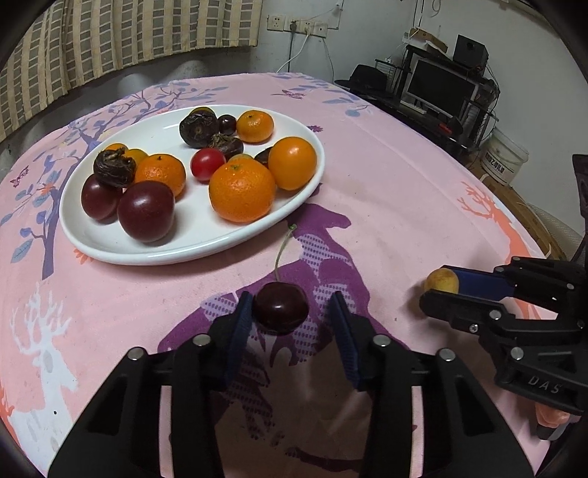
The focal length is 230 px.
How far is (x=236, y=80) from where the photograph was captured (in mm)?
459

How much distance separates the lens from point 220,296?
0.127 metres

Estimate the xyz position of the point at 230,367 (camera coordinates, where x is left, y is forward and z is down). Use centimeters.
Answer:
(2.2, 7.0, 4.5)

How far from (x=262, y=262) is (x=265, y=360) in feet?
0.200

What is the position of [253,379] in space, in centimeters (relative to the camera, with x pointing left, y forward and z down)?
(2.0, 10.2, 7.2)

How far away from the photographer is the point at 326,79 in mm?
1036

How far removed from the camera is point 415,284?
0.148 metres

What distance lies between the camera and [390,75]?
1.008m

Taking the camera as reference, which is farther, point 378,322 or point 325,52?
point 325,52

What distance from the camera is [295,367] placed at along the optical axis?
0.110 m

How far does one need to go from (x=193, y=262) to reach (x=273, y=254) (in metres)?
0.053

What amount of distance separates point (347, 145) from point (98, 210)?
0.913ft

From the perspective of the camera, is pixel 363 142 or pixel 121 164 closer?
pixel 121 164

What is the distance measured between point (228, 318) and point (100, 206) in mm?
134

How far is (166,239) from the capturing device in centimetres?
14.0

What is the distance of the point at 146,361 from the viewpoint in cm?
6.0

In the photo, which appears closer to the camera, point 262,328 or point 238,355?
point 238,355

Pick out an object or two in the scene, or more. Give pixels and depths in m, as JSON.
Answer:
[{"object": "plate", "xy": [191, 246], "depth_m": 0.106}, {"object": "cherry", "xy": [281, 307], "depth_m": 0.108}, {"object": "counter", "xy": [386, 191], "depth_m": 0.211}]
